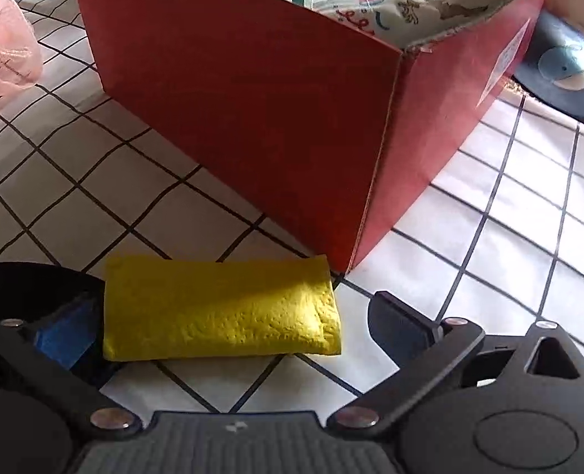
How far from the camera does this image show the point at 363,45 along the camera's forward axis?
99mm

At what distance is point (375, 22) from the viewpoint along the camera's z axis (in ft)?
0.537

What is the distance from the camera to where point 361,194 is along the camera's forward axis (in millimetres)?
138

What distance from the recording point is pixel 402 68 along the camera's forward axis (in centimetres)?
9.5

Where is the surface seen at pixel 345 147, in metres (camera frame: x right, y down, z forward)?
(0.017, -0.028, 0.129)

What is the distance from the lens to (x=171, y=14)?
0.146 m

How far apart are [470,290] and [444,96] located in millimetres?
92

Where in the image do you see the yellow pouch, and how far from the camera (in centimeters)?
(220, 308), 14.9 centimeters

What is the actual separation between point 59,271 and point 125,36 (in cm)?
12.2

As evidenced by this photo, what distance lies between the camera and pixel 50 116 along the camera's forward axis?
0.233 metres

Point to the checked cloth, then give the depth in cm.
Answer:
(28, 188), 20.0 cm

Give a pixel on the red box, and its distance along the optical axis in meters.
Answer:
[267, 99], 0.142 meters

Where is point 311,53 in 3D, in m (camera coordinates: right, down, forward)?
(0.007, -0.053, 0.113)

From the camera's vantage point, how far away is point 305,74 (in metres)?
0.121

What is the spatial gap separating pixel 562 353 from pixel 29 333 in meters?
0.127

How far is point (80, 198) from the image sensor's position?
19.8 centimetres

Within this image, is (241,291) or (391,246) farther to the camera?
(391,246)

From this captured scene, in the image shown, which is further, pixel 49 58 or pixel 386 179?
pixel 49 58

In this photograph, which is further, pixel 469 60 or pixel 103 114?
pixel 103 114
